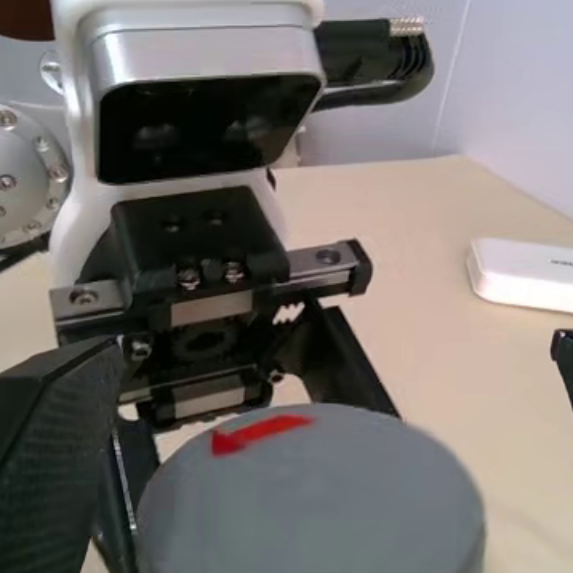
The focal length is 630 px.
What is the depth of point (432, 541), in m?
0.080
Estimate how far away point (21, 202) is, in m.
0.204
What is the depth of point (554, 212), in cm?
78.2
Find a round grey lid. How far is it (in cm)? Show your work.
Location: (311, 538)
Opposite edges: (138, 546), (484, 546)
Size in the image = 484 − 138 = 346 px
True size ≈ 4.7 cm
Depth = focal length × true size ÷ size in the image = 630 × 4.7 ÷ 346 = 8.6 cm
